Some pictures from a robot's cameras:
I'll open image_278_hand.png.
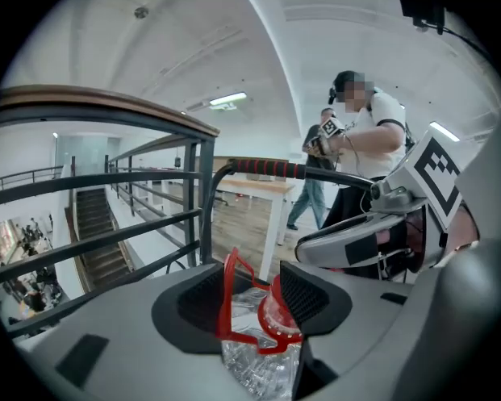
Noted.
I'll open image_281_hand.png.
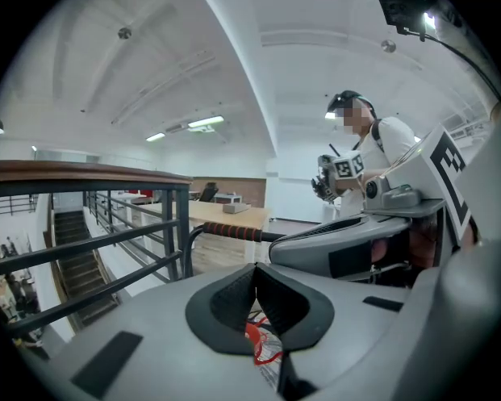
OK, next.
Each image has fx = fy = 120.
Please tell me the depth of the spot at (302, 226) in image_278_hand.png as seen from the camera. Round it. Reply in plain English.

I'd estimate 2.0 meters.

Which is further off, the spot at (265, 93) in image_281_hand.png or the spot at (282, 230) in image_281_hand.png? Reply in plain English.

It would be the spot at (282, 230) in image_281_hand.png.

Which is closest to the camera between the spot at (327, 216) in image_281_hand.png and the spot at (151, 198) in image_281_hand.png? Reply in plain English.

The spot at (327, 216) in image_281_hand.png, I think.

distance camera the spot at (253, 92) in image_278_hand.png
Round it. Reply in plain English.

It's 2.8 meters away.

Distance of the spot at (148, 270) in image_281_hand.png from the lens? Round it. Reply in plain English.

Estimated at 0.4 meters.

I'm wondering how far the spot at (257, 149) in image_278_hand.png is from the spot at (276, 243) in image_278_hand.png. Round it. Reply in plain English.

About 3.6 meters apart.

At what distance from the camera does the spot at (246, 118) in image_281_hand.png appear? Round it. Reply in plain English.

I'd say 3.4 meters.

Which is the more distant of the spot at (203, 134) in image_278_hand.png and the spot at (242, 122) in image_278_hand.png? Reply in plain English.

The more distant is the spot at (242, 122) in image_278_hand.png.

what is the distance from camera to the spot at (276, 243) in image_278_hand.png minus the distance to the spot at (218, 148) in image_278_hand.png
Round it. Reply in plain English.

Approximately -3.4 meters.

